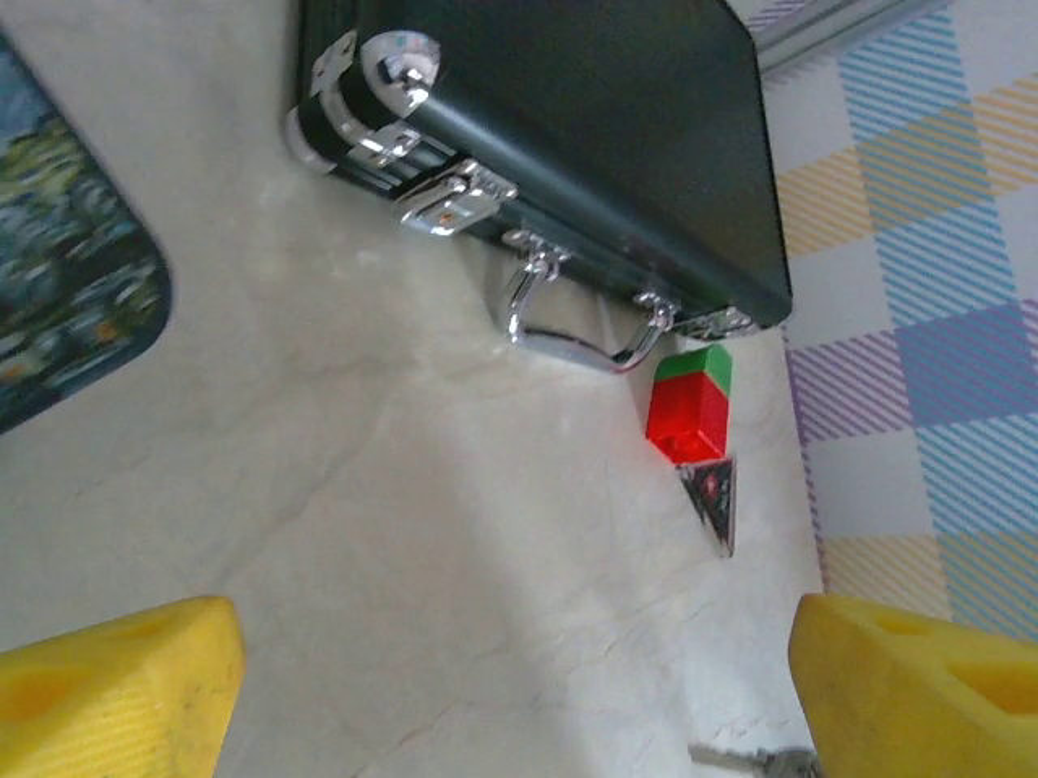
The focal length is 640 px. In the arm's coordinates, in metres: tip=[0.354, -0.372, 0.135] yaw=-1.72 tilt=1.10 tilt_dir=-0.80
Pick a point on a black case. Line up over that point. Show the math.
Black case: pixel (617, 146)
Going straight down, the gripper lands at: (178, 624)
Gap right in the picture ≈ 0.105 m
Gap up in the picture ≈ 0.171 m
Picture right, in the arm's axes = (cos(yaw), sin(yaw)) = (cos(-1.72), sin(-1.72)) = (-0.149, -0.989)
Picture up, in the arm's axes = (-sin(yaw), cos(yaw)) = (0.989, -0.149)
Move = gap right × picture right + gap up × picture up = 0.105 × (-0.149, -0.989) + 0.171 × (0.989, -0.149) = (0.153, -0.129) m
Target = tip + move = (0.354, -0.372) + (0.153, -0.129) = (0.507, -0.501) m
Distance to move = √(0.153² + (-0.129)²) = 0.200 m
Lined up to begin with (within 0.02 m)? 0.200 ≥ 0.02, so no
